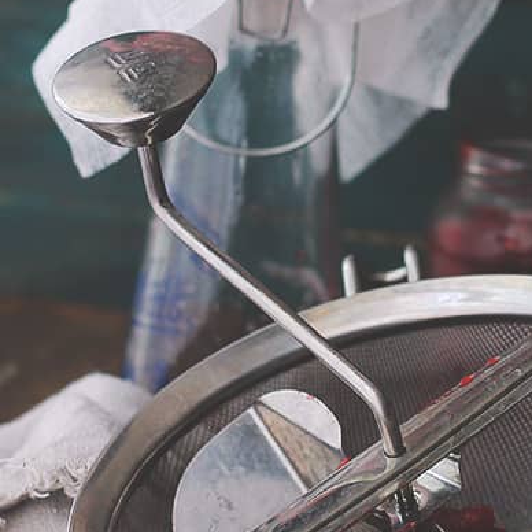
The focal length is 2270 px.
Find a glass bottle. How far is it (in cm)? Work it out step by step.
Location: (248, 184)
Edge pixels: (158, 385), (310, 15)
Apparent size = √((310 − 158)² + (385 − 15)²) = 400 px
Actual size ≈ 15.3 cm
Distance from the camera = focal length × actual size / apparent size = 2270 × 15.3 / 400 = 86.8 cm
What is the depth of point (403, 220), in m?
1.028
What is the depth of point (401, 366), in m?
0.788
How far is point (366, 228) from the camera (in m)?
1.034
